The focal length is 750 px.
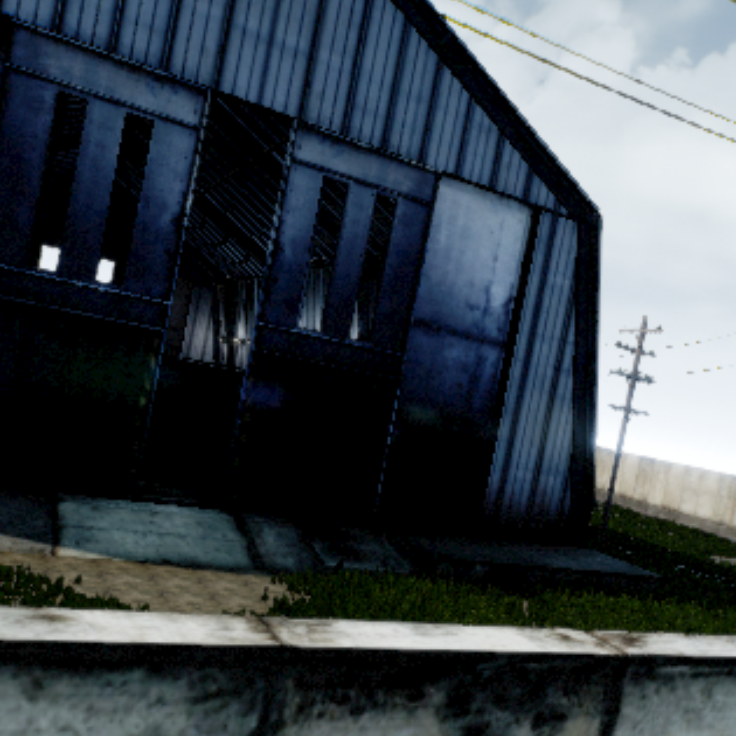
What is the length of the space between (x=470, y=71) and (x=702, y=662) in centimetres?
2227

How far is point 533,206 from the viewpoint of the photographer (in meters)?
23.8

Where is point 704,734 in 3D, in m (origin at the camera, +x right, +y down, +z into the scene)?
(1.21, 1.32, 2.64)

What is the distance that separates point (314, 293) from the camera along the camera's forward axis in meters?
46.7

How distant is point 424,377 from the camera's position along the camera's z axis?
22.5 m

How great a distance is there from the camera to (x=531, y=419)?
80.1 feet

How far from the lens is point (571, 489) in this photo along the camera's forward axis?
995 inches

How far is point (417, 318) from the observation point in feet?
73.2

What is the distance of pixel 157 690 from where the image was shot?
1765 millimetres

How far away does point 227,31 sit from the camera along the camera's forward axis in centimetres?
1941

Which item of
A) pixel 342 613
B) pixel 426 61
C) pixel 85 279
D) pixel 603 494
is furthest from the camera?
pixel 603 494

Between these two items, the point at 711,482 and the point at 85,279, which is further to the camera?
the point at 711,482

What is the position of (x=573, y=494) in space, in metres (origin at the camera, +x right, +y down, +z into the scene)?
(6.95, 4.31, 25.24)

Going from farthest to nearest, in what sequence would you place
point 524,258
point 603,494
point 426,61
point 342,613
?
point 603,494 > point 524,258 > point 426,61 > point 342,613

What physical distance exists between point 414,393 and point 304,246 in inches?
216

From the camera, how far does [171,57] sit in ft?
61.8

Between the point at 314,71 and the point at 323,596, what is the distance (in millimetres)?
13866

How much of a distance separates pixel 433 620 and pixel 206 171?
35.3 m

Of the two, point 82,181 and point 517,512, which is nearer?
point 82,181

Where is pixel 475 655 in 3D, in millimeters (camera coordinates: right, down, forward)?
(318, 853, 2176)

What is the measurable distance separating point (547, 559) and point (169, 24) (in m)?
17.6

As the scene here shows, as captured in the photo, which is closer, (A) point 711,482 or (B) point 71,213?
(B) point 71,213

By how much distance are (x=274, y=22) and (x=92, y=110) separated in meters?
5.41
